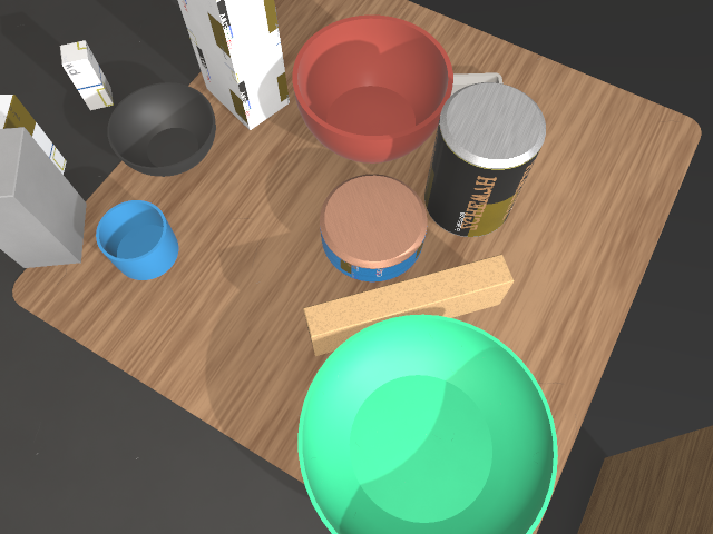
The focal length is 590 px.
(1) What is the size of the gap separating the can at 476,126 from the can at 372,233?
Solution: 0.4 in
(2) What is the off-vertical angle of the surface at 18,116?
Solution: 0°
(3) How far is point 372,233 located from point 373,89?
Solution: 6.5 in
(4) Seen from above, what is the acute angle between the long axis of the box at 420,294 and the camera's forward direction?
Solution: 73°
